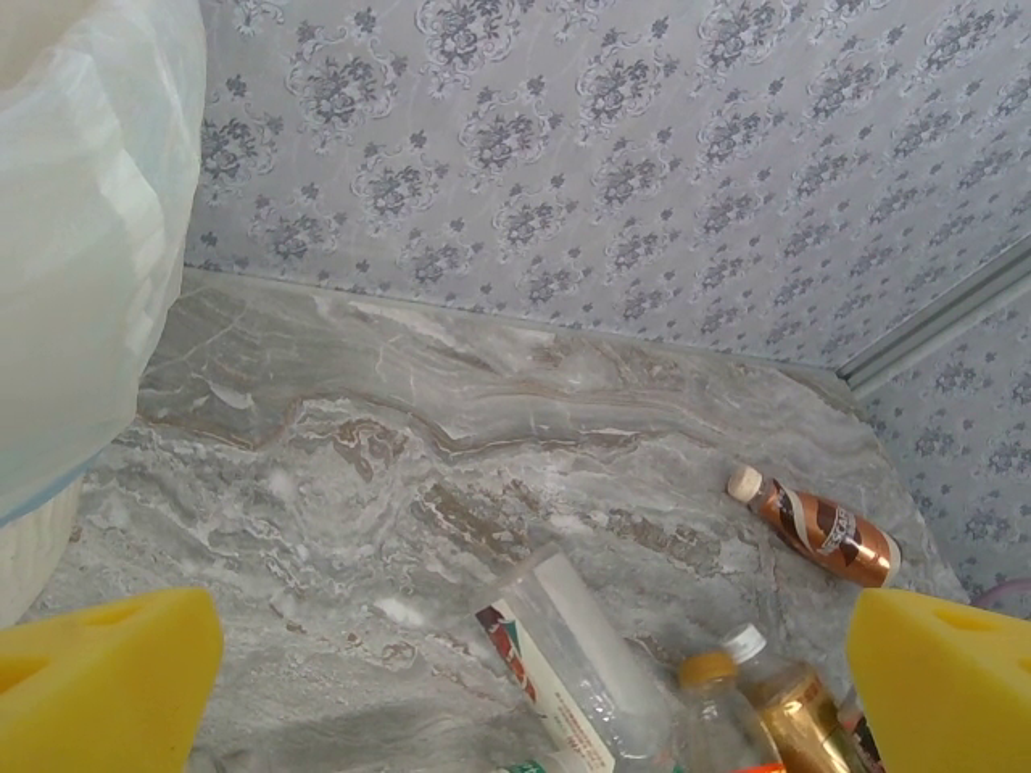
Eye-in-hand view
camera-nearest of the bottle near (814, 524) and the gold cap near (706, 667)	The gold cap.
the bottle near (814, 524) width across	6 cm.
the bottle near (814, 524) length estimate	17 cm.
the white cap near (743, 643) depth value	46 cm.
